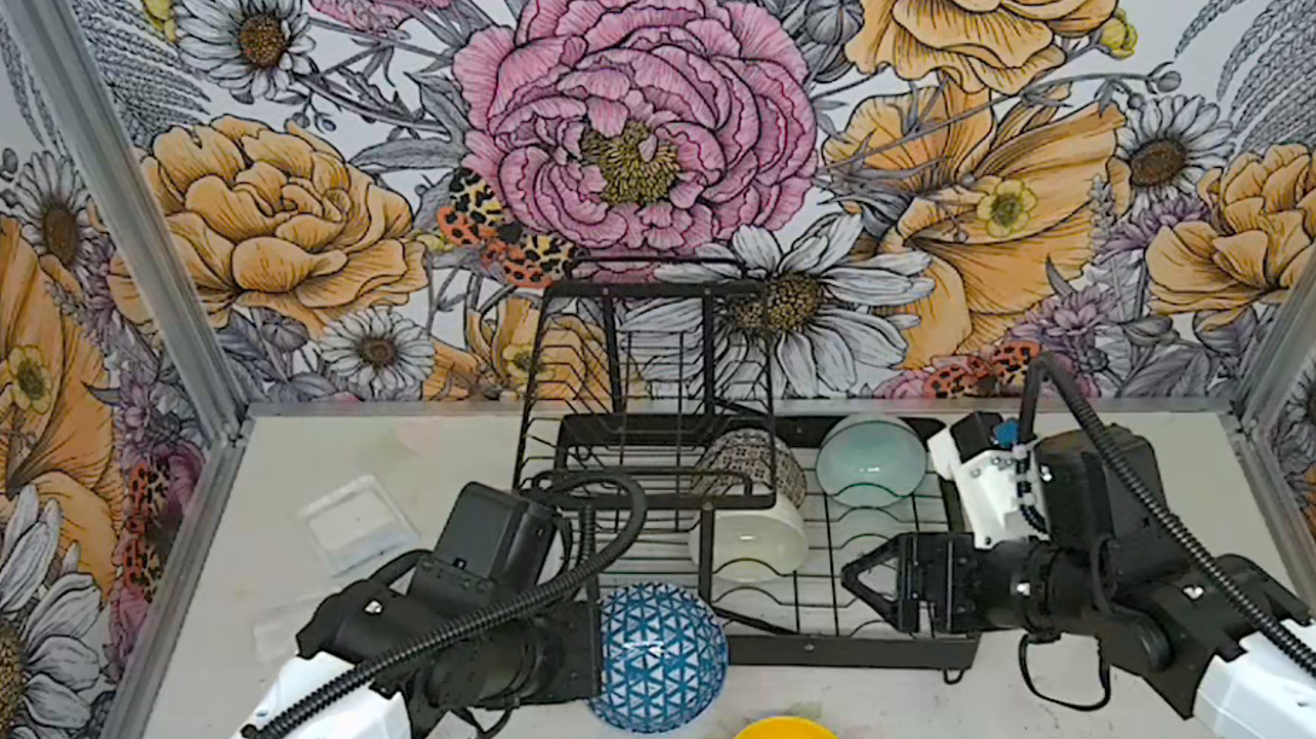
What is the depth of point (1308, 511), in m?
1.20
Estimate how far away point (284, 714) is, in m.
0.50
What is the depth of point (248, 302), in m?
1.17
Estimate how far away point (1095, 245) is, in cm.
112.1
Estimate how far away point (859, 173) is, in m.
1.05
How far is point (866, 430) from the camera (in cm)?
110.0
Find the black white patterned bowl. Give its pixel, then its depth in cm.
(768, 469), 85.5 cm
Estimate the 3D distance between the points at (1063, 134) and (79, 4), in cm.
87.9
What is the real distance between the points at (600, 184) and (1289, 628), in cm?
75.3
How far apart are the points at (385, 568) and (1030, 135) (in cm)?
74.6
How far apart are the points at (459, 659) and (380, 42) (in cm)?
64.2
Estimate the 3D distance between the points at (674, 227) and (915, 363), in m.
0.33
